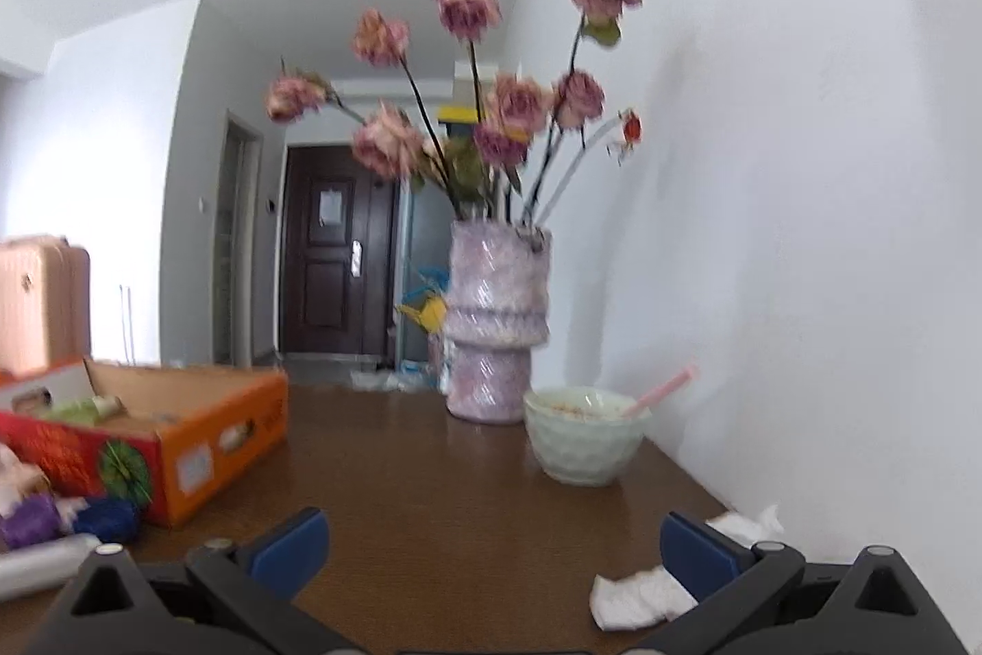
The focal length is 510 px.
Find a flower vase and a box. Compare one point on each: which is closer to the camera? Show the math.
Flower vase: at (496, 317), depth ≈ 58.4 cm
Box: at (192, 429), depth ≈ 32.1 cm
Comparison: 32.1 < 58.4
Answer: box
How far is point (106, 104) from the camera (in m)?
2.085
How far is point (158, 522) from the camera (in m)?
0.298
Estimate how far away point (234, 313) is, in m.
3.917
